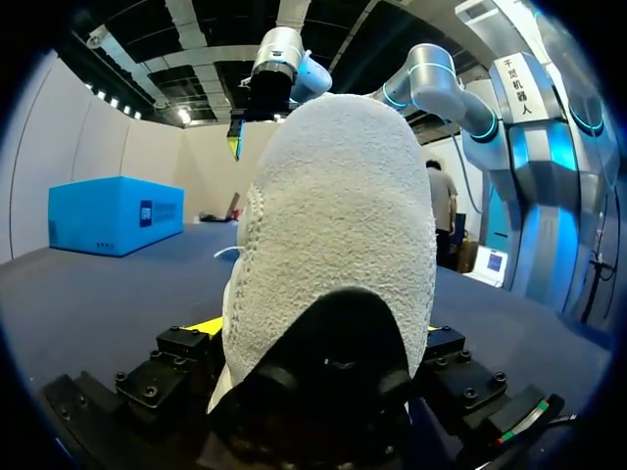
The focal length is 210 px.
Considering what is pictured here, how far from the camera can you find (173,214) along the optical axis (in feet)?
1.648

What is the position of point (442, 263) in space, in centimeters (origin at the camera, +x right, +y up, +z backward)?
(145.3, -26.8, -196.8)

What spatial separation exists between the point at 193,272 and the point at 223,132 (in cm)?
251.9

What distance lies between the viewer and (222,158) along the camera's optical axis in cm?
219.5

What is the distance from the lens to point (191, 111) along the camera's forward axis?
12.976 feet

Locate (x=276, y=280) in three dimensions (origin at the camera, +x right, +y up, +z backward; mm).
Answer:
(-9, -11, -52)

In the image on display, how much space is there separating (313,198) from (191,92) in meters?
5.644

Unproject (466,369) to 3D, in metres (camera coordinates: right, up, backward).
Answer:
(0.052, -0.044, -0.044)

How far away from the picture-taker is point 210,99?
12.179ft

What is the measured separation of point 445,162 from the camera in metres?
2.699

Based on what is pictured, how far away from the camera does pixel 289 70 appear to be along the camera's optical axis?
250 mm

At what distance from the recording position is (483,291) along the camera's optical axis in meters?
0.239

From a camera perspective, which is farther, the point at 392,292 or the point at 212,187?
the point at 212,187

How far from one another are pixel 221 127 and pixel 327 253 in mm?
2758

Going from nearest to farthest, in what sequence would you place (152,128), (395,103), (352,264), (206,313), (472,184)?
(352,264)
(206,313)
(395,103)
(152,128)
(472,184)

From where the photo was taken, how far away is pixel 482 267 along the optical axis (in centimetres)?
128.0

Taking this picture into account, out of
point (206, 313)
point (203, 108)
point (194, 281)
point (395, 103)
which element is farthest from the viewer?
point (203, 108)

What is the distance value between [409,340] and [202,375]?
7.0 cm

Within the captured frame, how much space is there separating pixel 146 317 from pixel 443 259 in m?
2.457

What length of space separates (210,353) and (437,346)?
87 millimetres

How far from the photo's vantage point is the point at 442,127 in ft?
9.325

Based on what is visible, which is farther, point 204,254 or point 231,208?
point 231,208
